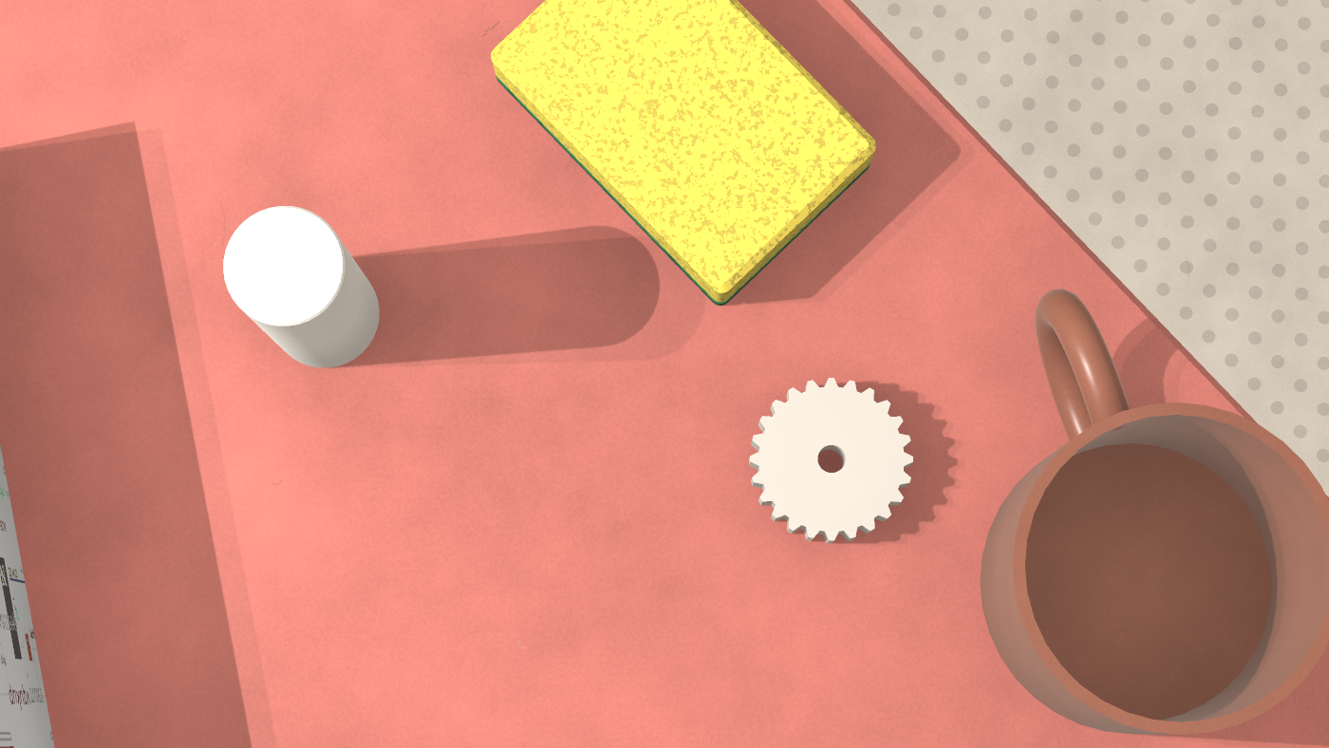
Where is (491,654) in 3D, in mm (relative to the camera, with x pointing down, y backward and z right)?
(75, -801, -46)

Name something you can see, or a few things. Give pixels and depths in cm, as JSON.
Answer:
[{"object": "mug", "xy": [1154, 555], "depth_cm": 79.9}, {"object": "sponge", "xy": [687, 125], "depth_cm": 79.0}]

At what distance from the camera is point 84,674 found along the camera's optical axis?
801 millimetres

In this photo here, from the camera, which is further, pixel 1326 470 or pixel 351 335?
pixel 1326 470

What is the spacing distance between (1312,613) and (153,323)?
314 millimetres

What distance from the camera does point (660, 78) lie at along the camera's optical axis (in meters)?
0.792

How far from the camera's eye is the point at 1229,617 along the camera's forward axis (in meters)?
0.797

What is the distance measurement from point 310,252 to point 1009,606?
19.1cm

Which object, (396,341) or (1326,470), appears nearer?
(396,341)

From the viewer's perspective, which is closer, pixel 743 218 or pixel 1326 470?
pixel 743 218

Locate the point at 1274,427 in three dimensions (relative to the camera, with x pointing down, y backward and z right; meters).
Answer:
(0.026, -1.460, 0.296)

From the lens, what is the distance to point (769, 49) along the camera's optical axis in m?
0.792

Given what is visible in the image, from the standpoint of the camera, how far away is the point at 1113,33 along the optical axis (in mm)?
1483

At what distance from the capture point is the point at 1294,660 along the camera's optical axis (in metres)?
0.734

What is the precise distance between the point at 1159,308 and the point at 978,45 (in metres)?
0.157

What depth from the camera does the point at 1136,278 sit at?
146.9 cm

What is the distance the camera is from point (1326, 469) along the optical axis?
1458 mm

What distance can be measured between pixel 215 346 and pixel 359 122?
72 millimetres
